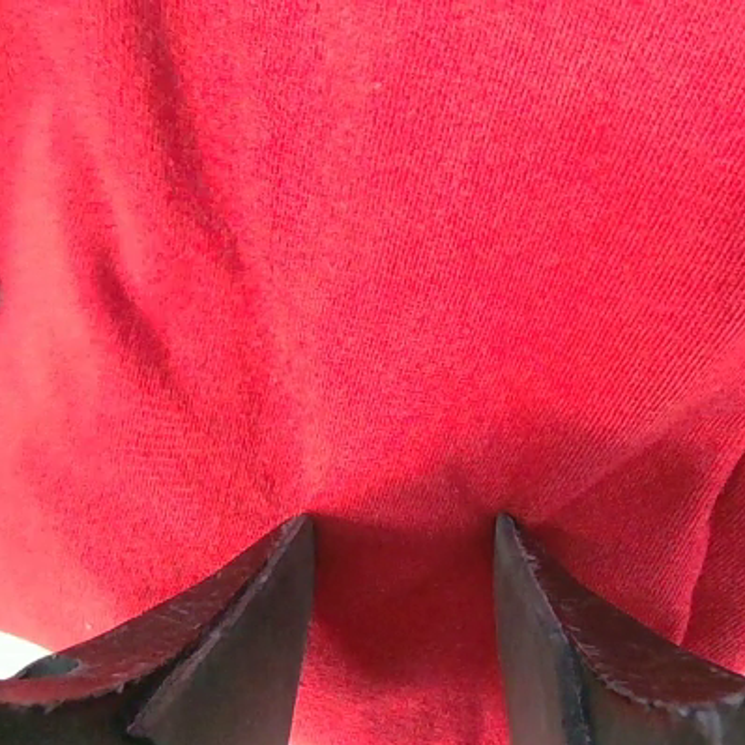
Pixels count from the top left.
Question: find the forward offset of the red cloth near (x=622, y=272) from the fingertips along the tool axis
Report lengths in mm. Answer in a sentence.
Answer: Depth-wise, along the approach, the red cloth lies in front of the fingers by 8 millimetres.

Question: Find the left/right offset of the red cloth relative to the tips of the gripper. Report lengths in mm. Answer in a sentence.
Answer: For the fingers to line up with the red cloth, the hand should shift 34 millimetres to the right.

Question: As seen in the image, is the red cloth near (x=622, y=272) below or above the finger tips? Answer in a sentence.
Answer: In the image, the red cloth near (x=622, y=272) is above the finger tips.

